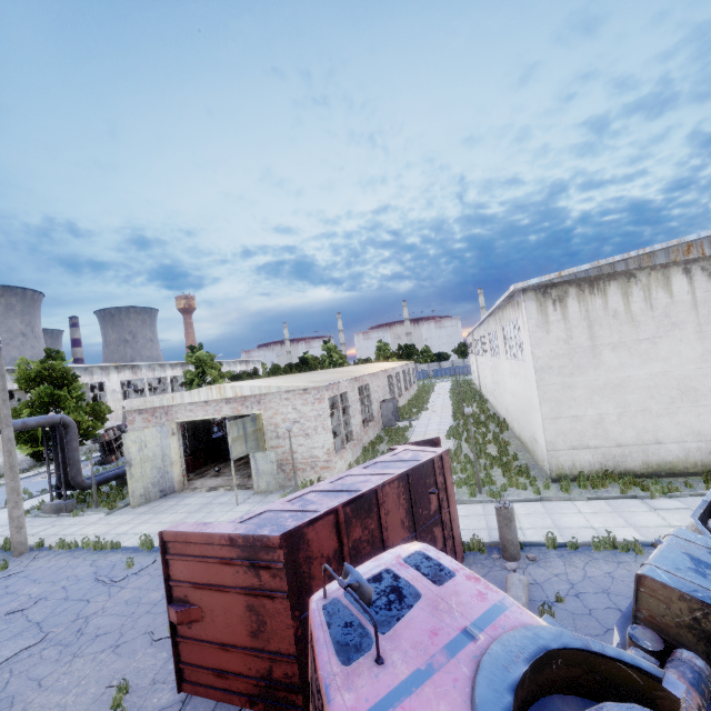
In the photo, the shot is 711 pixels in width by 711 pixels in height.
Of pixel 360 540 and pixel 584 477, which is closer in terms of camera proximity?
pixel 360 540

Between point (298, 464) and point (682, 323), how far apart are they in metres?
17.4

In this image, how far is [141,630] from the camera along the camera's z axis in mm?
8828

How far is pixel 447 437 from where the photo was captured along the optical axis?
2377 centimetres

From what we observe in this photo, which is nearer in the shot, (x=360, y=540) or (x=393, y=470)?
(x=360, y=540)

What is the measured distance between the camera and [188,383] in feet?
111

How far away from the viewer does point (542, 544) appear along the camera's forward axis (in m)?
10.0

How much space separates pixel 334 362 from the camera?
6931cm

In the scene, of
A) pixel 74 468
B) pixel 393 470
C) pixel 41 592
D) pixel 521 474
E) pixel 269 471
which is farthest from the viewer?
pixel 74 468

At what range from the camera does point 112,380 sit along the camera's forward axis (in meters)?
43.9

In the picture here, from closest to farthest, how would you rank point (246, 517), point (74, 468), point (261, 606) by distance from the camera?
1. point (261, 606)
2. point (246, 517)
3. point (74, 468)

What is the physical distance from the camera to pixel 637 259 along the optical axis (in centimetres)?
1356

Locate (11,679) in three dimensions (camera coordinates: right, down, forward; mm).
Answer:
(-7545, 7106, 7801)

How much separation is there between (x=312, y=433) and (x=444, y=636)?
15.2 meters

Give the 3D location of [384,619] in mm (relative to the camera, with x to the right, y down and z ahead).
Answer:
(410, 3670, 4945)

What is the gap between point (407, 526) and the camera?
8.33m

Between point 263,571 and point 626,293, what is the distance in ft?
50.6

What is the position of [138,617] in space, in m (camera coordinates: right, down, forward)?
(-5.73, 6.90, 9.38)

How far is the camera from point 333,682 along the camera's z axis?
9.96 ft

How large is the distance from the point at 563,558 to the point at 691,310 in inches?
415

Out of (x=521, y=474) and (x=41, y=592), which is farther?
(x=521, y=474)

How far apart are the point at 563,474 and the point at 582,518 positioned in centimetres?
273

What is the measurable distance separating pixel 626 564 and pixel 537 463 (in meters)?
8.09
